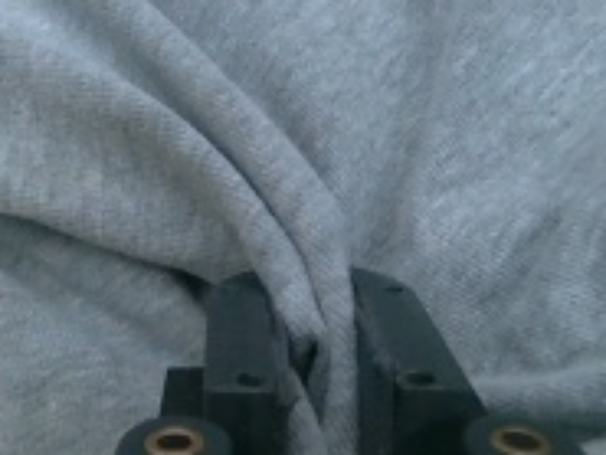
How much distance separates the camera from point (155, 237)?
0.098 metres

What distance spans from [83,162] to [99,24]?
23 millimetres

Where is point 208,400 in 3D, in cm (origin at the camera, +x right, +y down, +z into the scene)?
(-1.0, 1.9, 7.4)

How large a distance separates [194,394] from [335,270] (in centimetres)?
2.6

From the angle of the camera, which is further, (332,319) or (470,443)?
(332,319)

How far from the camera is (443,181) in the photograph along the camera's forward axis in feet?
0.388

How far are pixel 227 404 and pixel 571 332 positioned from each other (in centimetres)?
5.4

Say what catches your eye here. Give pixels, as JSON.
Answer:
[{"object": "grey fabric", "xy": [522, 109]}]

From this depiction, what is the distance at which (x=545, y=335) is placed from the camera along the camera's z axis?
0.338ft

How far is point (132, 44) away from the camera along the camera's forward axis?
10.4cm

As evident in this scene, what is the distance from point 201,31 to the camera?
118 mm

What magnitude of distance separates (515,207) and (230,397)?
0.062 meters

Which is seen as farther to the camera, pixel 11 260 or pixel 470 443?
pixel 11 260

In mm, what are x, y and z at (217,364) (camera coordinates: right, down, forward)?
(-10, 15, 78)

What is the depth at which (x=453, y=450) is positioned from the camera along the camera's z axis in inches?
2.99

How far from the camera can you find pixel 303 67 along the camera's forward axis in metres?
0.123

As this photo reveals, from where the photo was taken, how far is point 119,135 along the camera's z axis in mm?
97
